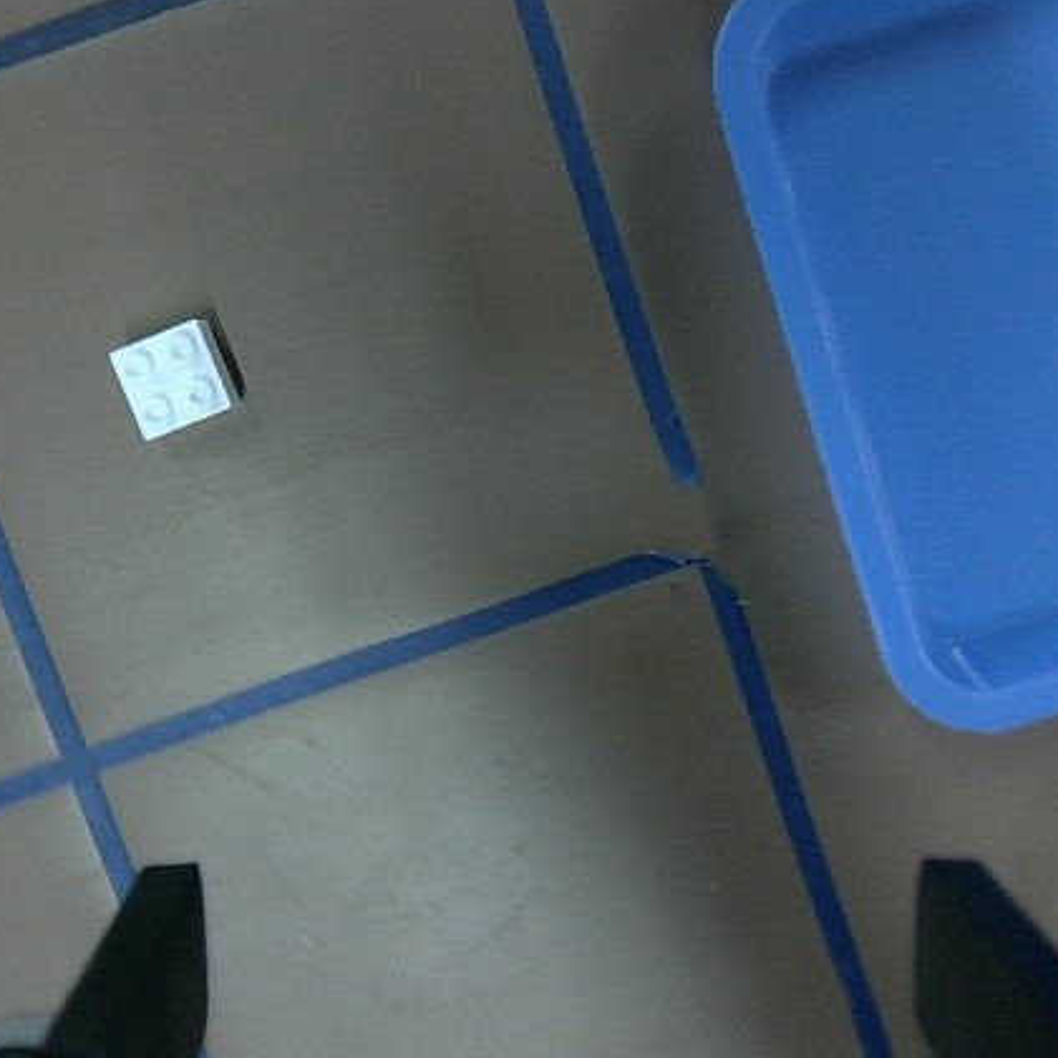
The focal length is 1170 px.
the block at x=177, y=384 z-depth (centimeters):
39.9
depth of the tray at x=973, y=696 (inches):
15.3
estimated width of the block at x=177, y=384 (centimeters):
3.7
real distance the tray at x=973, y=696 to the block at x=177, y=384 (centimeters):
28.8
